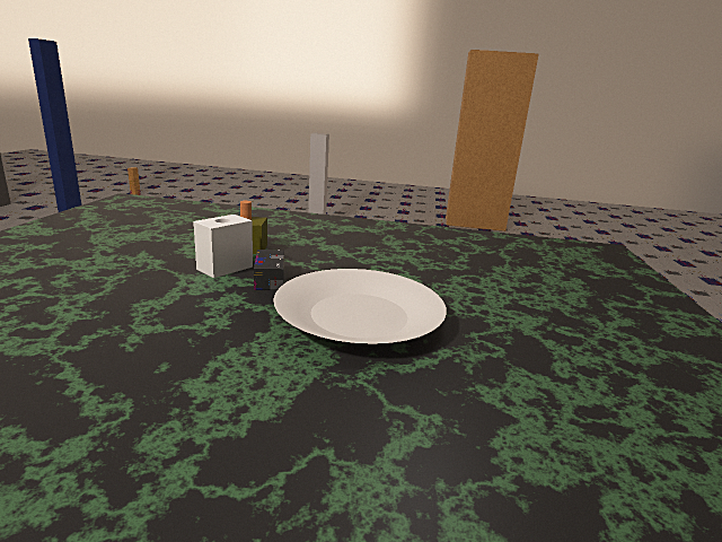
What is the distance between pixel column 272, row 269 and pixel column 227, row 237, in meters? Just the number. 0.09
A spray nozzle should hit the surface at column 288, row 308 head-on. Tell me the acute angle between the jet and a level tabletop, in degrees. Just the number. 63
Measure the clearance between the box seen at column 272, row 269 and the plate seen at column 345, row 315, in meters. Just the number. 0.02
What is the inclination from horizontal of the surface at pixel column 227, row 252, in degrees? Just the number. 90
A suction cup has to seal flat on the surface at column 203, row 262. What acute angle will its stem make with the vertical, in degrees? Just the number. 90
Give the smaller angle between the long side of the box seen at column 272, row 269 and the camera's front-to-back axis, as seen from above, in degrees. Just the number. 10
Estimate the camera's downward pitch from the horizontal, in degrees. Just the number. 21
